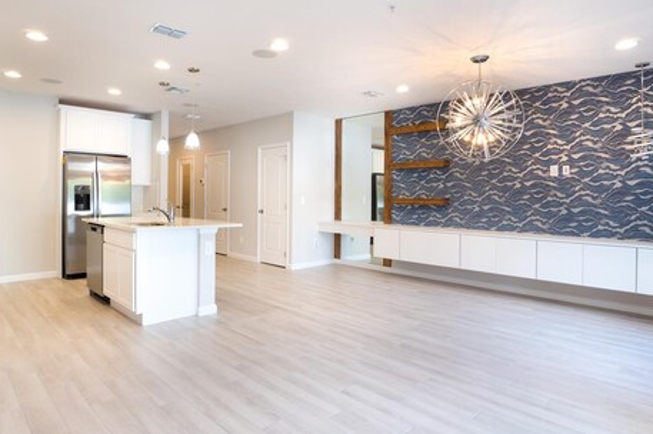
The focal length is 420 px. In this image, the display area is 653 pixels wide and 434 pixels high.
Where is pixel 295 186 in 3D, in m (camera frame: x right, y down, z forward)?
(-0.56, -0.54, 7.19)

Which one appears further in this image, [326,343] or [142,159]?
[142,159]

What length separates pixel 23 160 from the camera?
5.70 meters

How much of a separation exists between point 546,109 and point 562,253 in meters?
1.88

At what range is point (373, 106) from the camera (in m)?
6.71

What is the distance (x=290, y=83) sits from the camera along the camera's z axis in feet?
17.1

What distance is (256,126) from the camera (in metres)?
7.72

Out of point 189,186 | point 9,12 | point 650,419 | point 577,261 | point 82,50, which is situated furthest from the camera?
point 189,186

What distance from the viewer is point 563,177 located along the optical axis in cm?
538

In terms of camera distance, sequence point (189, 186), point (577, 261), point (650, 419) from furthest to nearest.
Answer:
point (189, 186)
point (577, 261)
point (650, 419)

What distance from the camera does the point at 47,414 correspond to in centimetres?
240

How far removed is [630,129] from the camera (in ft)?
16.1

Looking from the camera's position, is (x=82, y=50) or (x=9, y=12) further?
(x=82, y=50)

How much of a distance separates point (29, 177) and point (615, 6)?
6.99 m

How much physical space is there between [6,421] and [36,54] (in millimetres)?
3488

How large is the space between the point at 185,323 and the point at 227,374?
1.33 meters

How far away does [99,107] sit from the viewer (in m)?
6.60

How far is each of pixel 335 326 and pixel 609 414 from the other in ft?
7.26

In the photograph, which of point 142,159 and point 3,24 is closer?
point 3,24

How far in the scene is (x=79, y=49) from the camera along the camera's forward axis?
12.8 feet

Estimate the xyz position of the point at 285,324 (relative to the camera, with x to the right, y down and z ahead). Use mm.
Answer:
(-418, 1060, 4154)

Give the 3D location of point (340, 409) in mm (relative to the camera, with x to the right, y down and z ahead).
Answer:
(80, 1159, 2582)

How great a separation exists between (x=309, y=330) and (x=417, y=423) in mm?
1696
